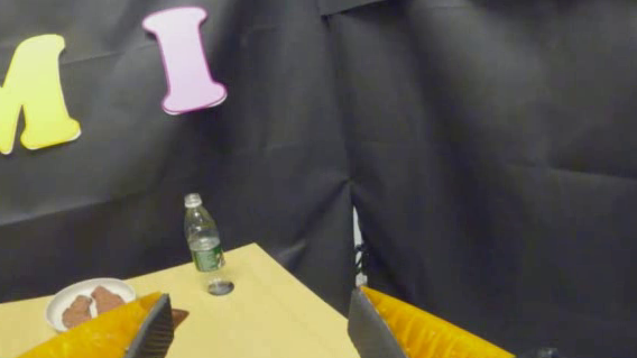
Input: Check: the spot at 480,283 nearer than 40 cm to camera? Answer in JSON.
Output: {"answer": false}
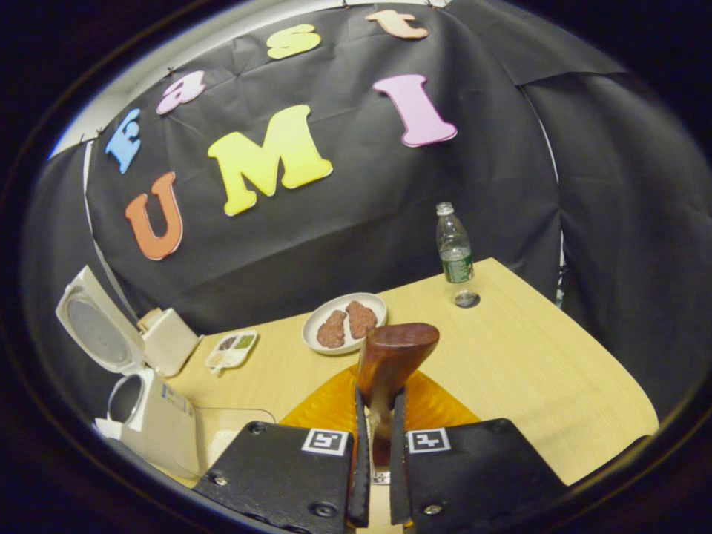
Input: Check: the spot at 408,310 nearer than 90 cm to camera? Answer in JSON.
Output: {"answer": true}
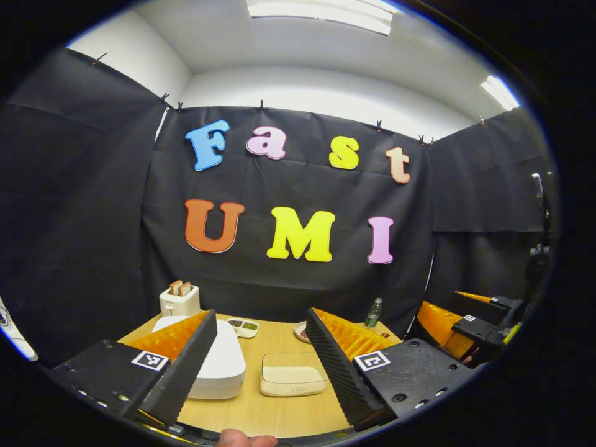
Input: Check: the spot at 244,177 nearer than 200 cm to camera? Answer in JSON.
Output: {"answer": true}
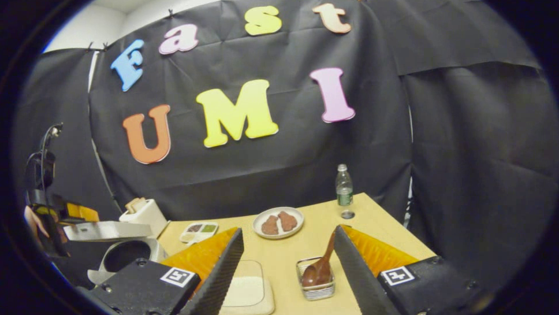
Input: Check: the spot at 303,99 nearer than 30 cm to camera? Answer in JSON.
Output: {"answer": false}
